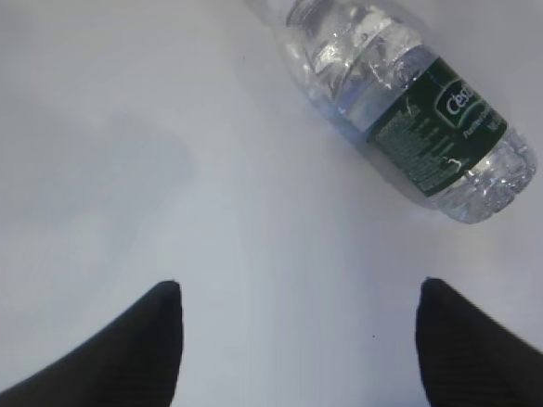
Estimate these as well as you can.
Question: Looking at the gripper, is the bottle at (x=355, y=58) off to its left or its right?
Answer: right

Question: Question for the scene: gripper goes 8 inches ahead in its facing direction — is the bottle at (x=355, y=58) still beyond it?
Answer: no

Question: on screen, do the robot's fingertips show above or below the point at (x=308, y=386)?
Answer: above

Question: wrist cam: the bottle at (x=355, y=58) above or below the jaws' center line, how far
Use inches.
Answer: up: 2.0 inches

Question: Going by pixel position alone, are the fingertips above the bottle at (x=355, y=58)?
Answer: no

